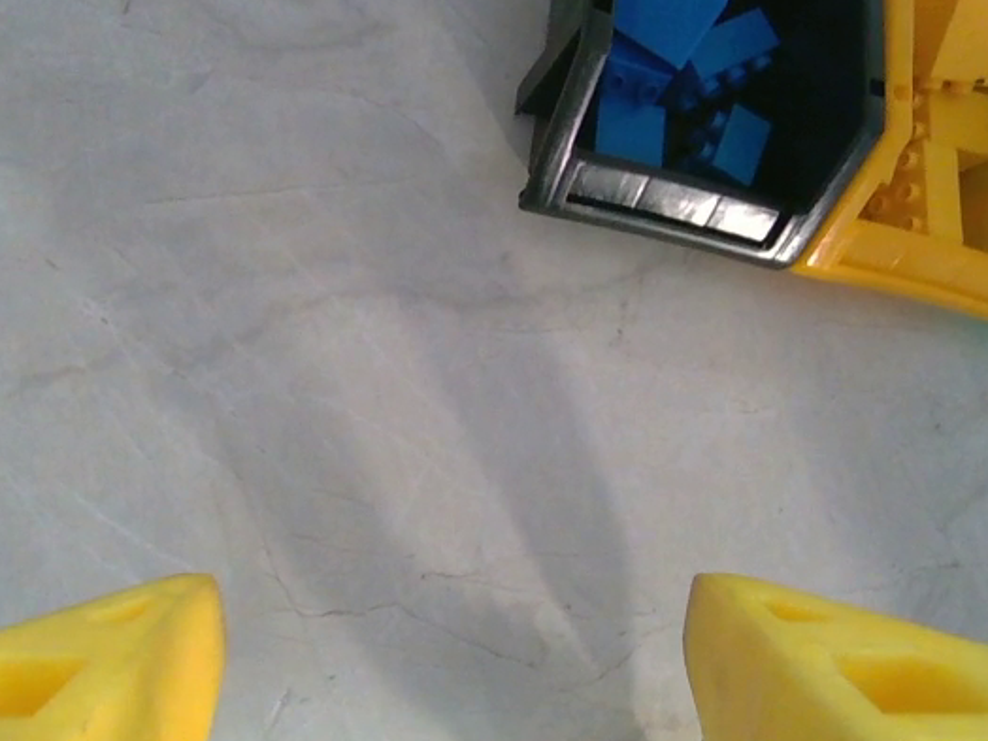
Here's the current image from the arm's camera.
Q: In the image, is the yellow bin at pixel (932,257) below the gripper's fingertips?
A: No.
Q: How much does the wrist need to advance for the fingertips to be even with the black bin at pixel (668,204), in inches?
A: 8.4in.
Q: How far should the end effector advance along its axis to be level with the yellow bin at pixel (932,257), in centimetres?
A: 22.7cm.
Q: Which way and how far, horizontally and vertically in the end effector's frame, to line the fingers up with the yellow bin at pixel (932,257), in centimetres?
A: Right by 20.6cm and down by 3.5cm.
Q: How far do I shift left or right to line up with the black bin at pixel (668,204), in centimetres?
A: Right by 8.6cm.
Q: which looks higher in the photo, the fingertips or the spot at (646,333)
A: The spot at (646,333).
